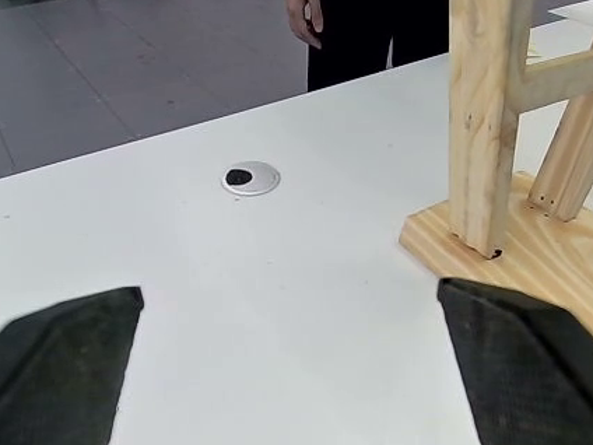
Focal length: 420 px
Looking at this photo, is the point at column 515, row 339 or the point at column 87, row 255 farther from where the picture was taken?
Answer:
the point at column 87, row 255
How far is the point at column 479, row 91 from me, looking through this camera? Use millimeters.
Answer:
around 258mm
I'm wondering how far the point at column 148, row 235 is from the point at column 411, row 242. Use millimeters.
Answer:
around 227mm
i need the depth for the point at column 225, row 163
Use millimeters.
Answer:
around 460mm
